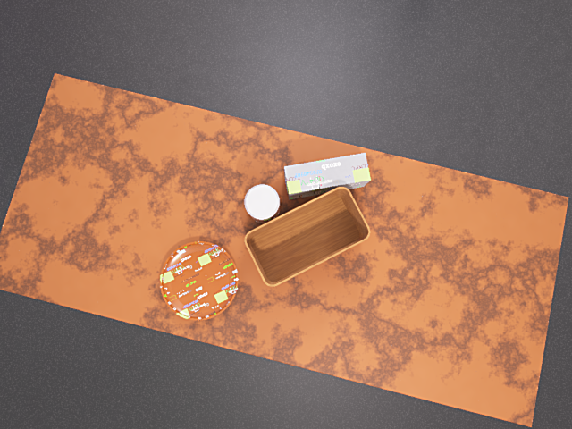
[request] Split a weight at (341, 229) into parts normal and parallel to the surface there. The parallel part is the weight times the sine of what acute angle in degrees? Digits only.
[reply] 0
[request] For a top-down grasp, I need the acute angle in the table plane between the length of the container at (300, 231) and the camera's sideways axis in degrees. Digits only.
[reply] 27
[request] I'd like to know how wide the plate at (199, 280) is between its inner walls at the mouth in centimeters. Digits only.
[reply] 17.1
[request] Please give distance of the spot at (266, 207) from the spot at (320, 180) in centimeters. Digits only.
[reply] 13.5
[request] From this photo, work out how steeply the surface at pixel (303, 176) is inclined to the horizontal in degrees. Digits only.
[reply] 0
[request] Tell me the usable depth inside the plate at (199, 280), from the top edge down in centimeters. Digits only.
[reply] 1.3
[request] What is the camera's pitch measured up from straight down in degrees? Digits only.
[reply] 7
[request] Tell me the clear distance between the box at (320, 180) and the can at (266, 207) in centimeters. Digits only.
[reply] 2.4
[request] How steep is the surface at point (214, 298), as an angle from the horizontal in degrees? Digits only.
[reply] 0
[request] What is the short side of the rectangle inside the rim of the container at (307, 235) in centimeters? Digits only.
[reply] 11.9
